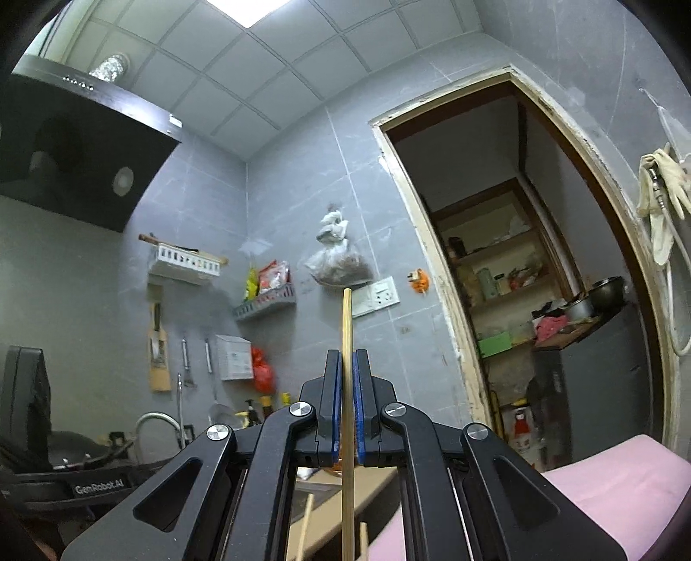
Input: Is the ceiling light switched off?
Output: No, it's lit.
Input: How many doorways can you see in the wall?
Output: One doorway.
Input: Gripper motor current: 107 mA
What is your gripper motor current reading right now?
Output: My gripper motor current reads 107 mA.
Input: Work out which of the point at column 489, row 417 and the single wooden chopstick at column 347, row 345 is closer to the camera.
Output: The single wooden chopstick at column 347, row 345
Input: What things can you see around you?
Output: I can see a range hood, a doorway, wall baskets, hanging bags, a faucet, shelves, a pink surface and a wooden stick in my gripper.
